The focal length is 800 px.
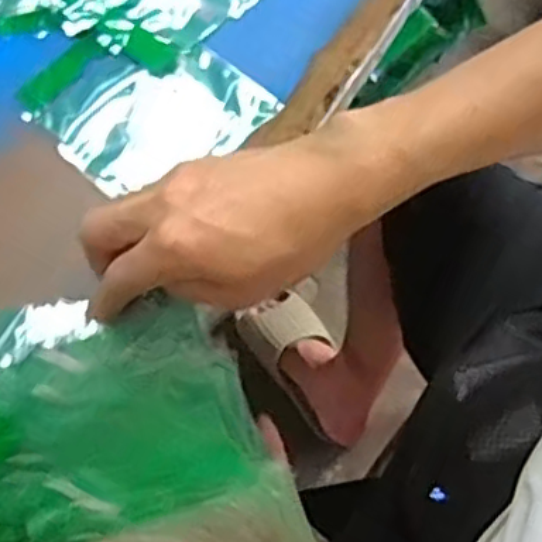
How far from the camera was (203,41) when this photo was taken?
0.49 metres

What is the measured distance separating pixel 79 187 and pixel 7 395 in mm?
123

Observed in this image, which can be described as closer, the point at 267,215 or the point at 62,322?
the point at 267,215

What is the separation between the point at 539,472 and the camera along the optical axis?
0.49 m

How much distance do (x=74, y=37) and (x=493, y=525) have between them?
40.2cm

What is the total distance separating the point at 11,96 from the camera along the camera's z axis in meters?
0.49

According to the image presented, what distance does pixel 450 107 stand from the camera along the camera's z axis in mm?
369

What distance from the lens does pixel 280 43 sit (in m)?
0.50

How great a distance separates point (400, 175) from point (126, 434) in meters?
0.17

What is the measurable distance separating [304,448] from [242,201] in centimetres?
85.6

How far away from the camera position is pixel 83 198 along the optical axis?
0.46 metres

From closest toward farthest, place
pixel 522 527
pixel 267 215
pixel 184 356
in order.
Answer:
pixel 267 215 → pixel 184 356 → pixel 522 527

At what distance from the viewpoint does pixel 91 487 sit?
370 millimetres

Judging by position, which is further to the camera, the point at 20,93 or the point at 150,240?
the point at 20,93

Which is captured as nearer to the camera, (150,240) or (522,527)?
(150,240)

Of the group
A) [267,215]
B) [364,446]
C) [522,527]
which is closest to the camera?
[267,215]

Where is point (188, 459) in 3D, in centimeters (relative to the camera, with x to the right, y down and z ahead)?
(-3.6, 8.2, 36.9)

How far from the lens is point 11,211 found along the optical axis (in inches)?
18.50

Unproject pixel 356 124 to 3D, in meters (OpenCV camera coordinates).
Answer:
(0.042, -0.072, 0.384)

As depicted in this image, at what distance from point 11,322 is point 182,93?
0.16 metres

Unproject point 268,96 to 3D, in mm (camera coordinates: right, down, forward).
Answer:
(-1, -107, 479)

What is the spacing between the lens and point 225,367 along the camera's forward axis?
1.389 ft

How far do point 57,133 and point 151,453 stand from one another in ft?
0.69
